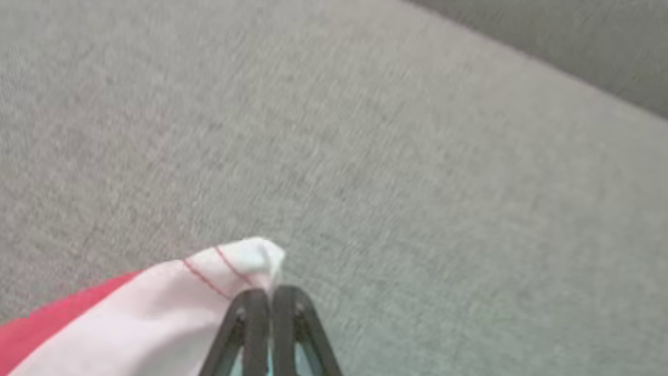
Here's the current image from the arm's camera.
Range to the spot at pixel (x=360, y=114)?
7.3 in
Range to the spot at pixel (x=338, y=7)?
8.3 in
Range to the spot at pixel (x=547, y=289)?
6.7 in
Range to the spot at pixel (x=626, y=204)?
7.7 in
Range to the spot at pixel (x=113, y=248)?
5.6 in
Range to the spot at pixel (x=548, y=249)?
7.0 in
